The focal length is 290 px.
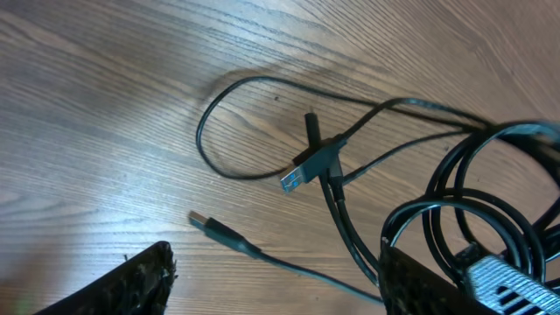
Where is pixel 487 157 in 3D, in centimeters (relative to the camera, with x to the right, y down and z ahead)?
(36.8, -0.2, 50.1)

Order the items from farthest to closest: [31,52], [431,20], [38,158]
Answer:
[431,20], [38,158], [31,52]

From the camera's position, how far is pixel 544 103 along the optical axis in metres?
0.488

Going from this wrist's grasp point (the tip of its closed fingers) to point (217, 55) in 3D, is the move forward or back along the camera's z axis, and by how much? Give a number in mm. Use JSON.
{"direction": "forward", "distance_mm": 186}

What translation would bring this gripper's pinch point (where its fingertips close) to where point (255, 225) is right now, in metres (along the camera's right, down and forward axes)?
(-0.034, 0.059, 0.298)

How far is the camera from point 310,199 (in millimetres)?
405

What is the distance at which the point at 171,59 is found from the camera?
0.269 m

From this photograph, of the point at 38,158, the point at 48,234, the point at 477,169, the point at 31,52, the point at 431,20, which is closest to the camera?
the point at 31,52

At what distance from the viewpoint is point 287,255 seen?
0.440 m

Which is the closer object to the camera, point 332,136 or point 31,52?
point 31,52

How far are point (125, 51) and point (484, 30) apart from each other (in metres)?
0.437

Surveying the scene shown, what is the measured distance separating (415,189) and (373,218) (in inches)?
3.39

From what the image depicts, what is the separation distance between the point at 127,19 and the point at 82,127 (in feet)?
0.359

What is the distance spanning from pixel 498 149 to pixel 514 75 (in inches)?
5.25

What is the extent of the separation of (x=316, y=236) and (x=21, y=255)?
0.363m

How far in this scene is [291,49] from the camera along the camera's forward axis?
303mm

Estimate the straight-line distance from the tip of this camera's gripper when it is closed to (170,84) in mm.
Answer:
238

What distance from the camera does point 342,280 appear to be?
51.9 centimetres

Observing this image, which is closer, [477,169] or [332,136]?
[332,136]

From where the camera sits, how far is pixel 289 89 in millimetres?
322

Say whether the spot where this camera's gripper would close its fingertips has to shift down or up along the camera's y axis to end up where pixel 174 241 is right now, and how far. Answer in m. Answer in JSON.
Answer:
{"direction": "down", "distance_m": 0.072}

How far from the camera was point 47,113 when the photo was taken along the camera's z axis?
255 millimetres

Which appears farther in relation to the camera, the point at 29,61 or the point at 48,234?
the point at 48,234

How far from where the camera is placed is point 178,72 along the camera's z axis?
0.906 feet

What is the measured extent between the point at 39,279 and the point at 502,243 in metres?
0.876

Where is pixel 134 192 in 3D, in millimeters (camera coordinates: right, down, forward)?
(-163, 38, 314)

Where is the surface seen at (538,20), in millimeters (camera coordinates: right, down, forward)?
(366, -195, 401)
